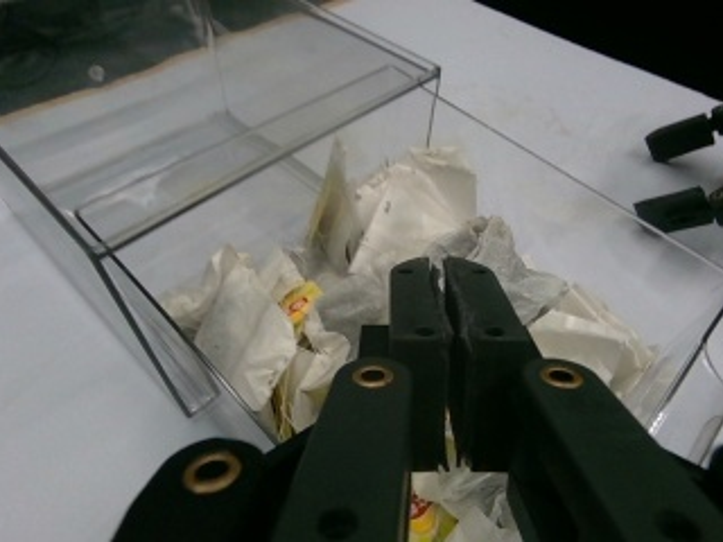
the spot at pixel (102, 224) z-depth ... 14.6 cm
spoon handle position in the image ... Not in view
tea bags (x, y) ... (407, 208)
